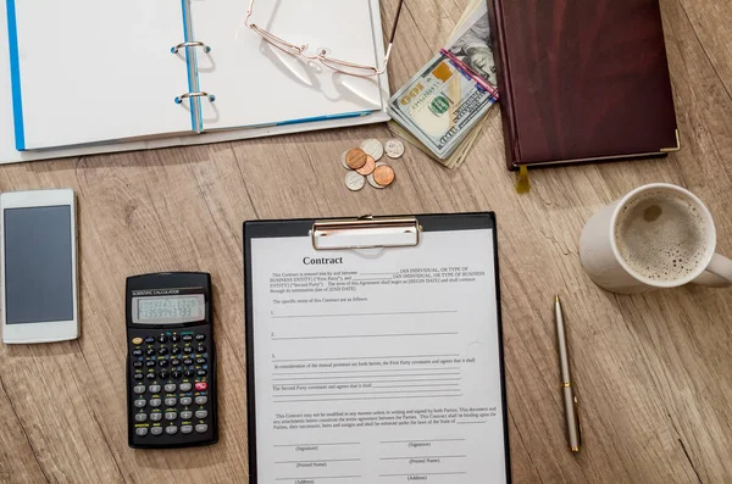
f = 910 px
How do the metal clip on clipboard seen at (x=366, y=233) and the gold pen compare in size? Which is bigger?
gold pen
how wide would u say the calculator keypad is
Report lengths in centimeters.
6.7
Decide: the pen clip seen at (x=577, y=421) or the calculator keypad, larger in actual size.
calculator keypad
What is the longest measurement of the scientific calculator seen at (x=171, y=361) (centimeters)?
15.1
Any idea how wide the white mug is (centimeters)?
9.0
